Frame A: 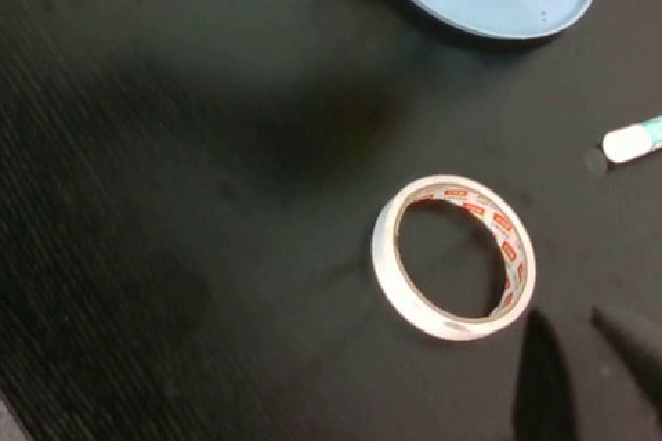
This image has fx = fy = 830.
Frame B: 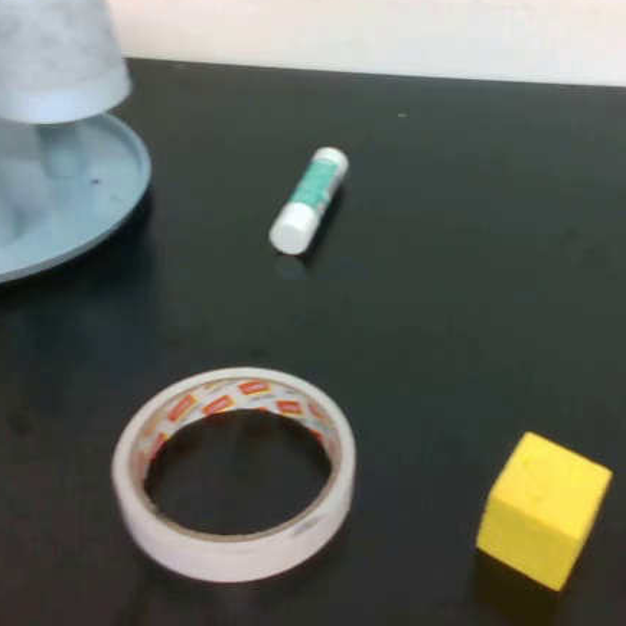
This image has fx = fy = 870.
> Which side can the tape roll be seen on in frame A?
Right.
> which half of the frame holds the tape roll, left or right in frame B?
Left.
